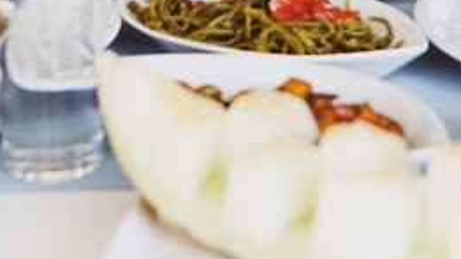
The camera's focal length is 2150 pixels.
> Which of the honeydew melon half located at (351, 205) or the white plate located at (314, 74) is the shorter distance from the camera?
the honeydew melon half
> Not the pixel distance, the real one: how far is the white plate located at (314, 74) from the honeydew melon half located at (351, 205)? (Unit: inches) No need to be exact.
It's about 9 inches.
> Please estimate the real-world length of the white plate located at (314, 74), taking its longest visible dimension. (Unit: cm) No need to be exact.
18 centimeters end to end.
